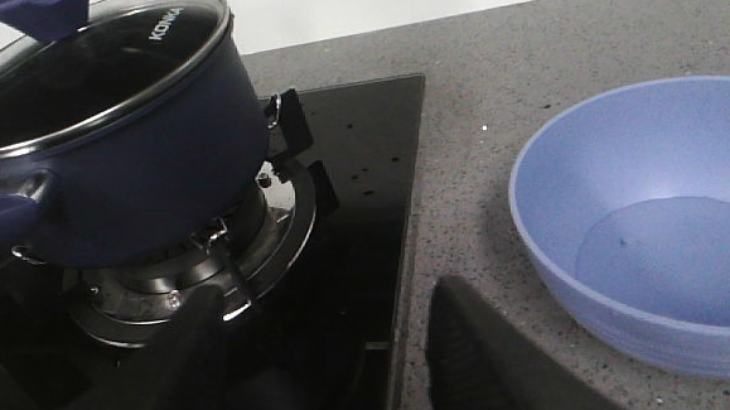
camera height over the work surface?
27.0 cm.
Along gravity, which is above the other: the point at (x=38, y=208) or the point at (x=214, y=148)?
The point at (x=38, y=208).
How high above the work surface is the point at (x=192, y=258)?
3.6 cm.
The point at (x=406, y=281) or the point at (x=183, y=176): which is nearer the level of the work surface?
The point at (x=406, y=281).
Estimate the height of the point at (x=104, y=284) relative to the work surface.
1.7 cm.
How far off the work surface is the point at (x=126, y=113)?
15.3 cm.
